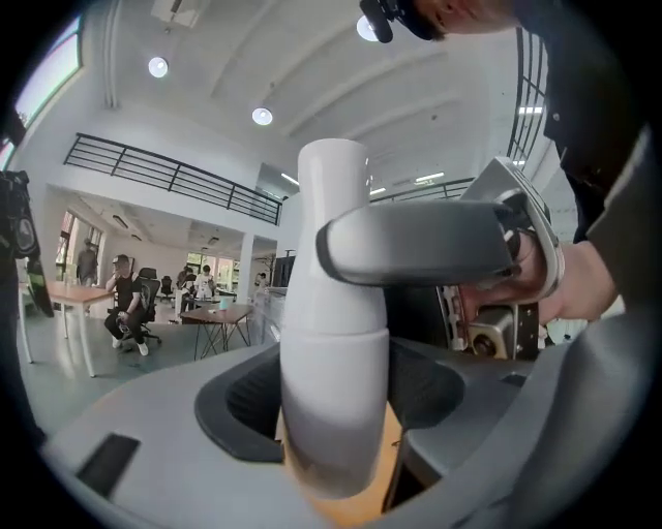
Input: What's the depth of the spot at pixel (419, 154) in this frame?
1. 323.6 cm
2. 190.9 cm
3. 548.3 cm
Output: 3.
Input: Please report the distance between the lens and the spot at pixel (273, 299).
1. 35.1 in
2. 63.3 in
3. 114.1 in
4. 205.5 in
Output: 2.
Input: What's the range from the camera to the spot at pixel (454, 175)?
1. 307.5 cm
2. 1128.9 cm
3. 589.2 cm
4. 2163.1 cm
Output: 3.
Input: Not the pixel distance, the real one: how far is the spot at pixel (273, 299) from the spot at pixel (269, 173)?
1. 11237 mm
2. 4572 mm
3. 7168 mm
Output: 3.
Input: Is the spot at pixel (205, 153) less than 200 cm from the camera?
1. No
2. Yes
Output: 1.
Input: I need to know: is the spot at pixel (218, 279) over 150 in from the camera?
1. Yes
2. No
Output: 1.
